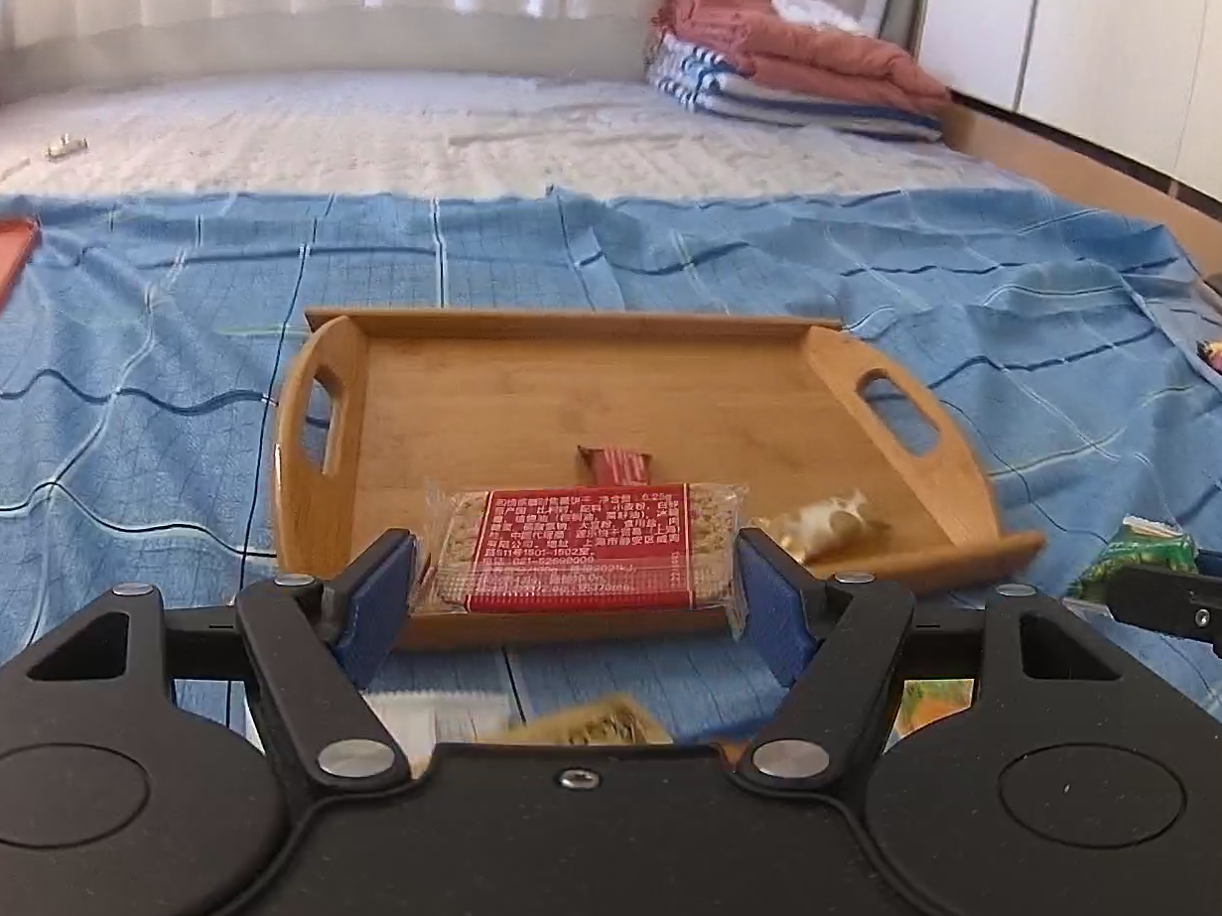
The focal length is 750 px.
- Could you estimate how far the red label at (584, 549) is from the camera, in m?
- 0.152 m
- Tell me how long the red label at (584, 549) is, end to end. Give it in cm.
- 4.5 cm
